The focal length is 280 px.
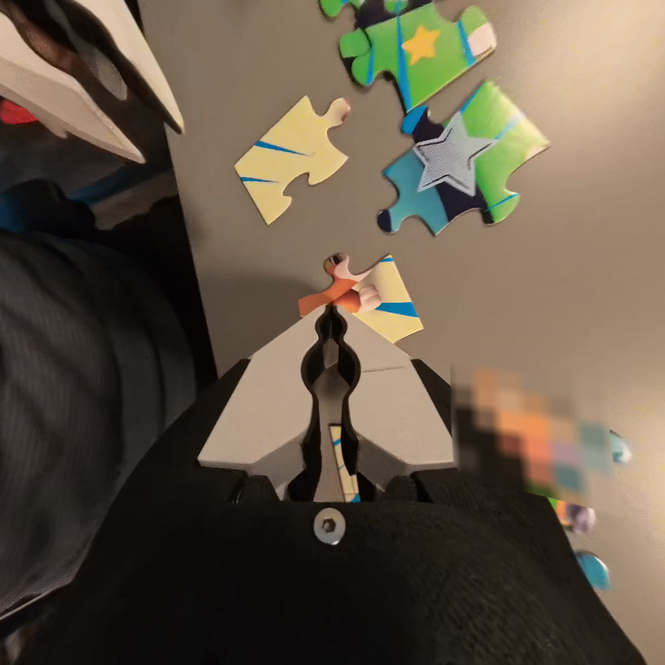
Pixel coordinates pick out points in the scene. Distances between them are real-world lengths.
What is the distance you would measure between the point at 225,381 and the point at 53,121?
0.126 m

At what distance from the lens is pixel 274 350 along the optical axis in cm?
10.1

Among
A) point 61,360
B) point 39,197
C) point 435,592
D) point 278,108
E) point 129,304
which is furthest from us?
point 39,197

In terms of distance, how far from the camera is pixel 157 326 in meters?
0.269

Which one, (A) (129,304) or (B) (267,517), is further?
(A) (129,304)

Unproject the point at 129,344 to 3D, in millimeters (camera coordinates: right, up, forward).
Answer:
(-175, -10, 240)

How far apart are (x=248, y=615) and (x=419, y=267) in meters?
0.139

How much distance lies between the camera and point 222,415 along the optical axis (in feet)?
0.251

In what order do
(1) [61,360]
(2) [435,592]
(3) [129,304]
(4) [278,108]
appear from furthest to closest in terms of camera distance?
(3) [129,304] → (1) [61,360] → (4) [278,108] → (2) [435,592]

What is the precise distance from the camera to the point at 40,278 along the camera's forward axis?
0.685ft

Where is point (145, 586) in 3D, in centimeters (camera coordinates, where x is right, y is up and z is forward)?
(-2.9, -3.9, 4.3)

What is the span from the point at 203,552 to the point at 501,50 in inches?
8.12

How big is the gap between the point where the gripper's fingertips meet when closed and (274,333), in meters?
0.042

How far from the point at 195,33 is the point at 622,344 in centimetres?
28.8

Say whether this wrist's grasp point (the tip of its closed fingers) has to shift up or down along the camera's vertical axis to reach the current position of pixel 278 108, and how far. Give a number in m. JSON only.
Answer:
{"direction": "up", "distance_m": 0.115}

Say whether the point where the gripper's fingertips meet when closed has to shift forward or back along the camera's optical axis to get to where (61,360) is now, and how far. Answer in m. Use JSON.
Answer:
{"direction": "forward", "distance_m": 0.044}

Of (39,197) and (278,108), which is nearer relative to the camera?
(278,108)

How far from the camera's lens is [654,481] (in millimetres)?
119

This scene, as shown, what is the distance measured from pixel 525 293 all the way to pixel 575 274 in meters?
0.020

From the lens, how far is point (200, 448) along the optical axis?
6.8 cm

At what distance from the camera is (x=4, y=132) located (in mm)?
1304

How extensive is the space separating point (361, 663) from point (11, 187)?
0.554 m

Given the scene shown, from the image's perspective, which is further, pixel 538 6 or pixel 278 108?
pixel 278 108

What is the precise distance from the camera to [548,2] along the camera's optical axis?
11.9 centimetres

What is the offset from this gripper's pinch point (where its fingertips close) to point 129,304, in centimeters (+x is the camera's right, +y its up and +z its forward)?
(-18.6, 1.2, 10.3)

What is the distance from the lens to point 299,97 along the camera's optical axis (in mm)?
156

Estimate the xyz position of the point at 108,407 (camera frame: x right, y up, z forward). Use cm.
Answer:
(-17.3, -5.8, 21.5)
